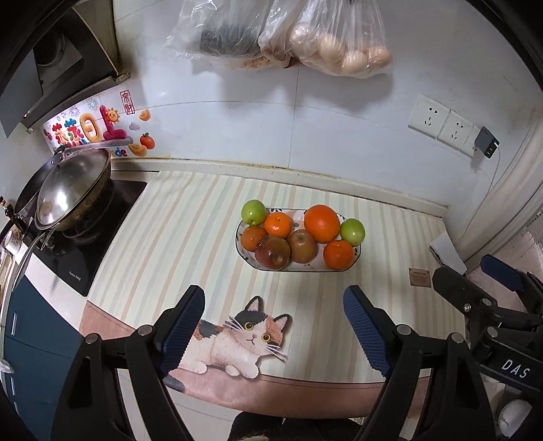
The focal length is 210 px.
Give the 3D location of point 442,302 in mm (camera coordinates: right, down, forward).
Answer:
(434, 184, 380)

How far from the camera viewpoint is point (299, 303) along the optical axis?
39.1cm

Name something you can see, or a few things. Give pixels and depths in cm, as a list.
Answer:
- fruit plate (353,258): 40.4 cm

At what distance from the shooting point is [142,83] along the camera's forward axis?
35.4 cm

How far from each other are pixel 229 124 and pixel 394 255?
52.3cm

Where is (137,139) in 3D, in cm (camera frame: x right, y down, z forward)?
(-43.1, -28.8, 51.5)

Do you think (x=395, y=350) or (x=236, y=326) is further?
(x=236, y=326)

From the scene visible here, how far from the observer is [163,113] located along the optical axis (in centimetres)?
43.6

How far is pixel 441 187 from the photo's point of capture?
1.518 feet

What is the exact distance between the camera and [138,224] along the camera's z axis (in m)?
0.480

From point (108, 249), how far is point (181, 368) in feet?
1.211

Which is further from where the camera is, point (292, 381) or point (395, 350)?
point (292, 381)

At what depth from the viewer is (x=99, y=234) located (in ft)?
1.472

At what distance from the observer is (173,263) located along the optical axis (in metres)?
0.427

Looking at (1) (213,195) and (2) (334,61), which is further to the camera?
(1) (213,195)

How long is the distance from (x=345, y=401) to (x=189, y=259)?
1.448 feet

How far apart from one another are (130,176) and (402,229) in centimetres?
89.1

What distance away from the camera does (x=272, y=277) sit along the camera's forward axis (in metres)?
0.421
